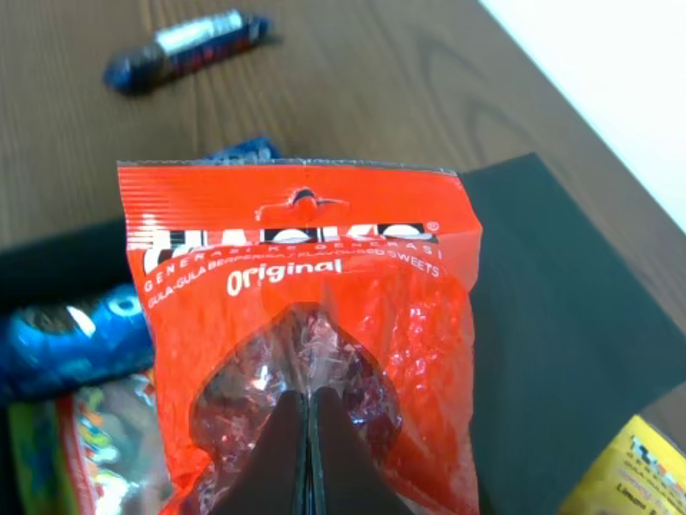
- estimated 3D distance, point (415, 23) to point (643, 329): 340 millimeters
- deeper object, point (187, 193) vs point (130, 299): point (130, 299)
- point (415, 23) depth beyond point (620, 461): 193 millimeters
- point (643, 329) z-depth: 349 millimeters
